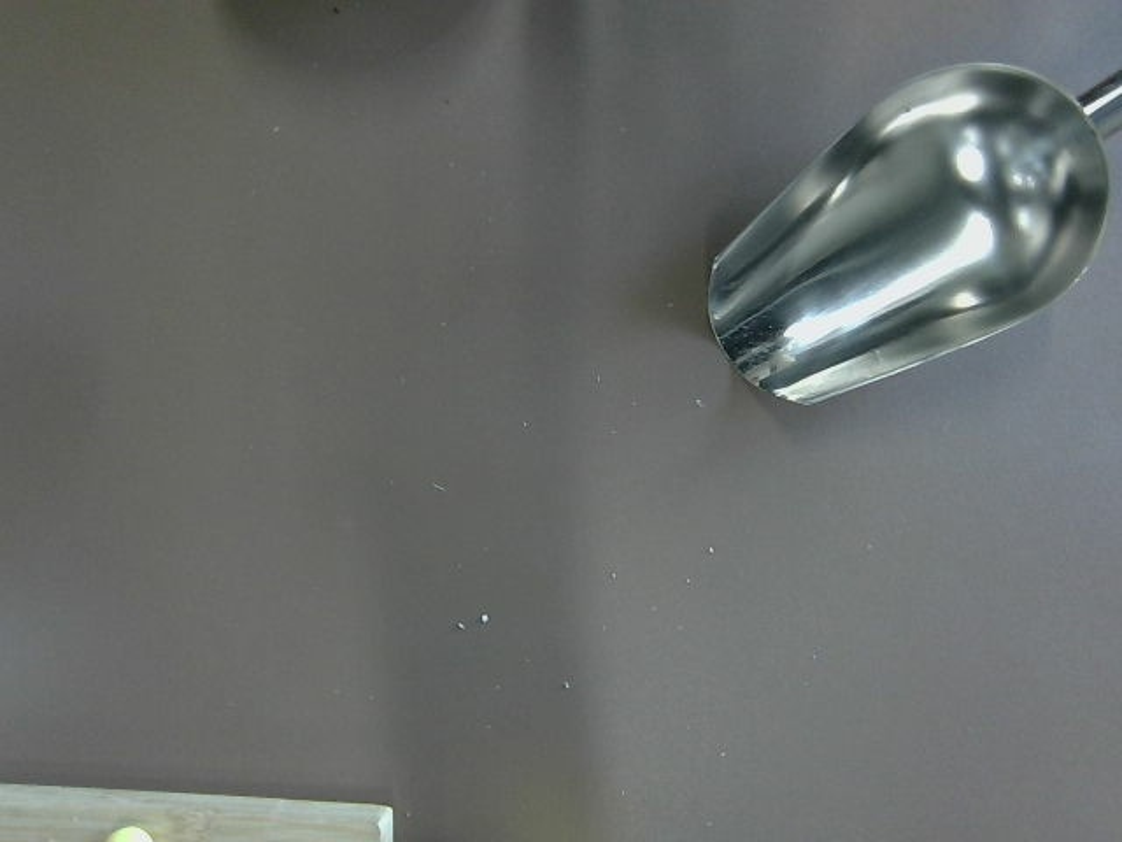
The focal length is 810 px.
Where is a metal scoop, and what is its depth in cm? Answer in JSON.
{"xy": [912, 230], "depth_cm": 31.0}
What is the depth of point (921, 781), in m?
0.338
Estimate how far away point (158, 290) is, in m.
0.367
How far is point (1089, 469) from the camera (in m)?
0.331
